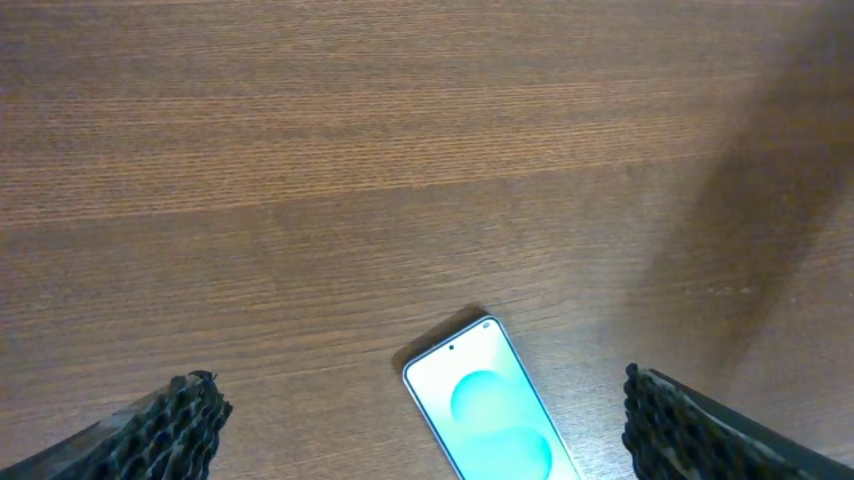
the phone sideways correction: 2.9 centimeters to the right
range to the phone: 27.2 centimeters
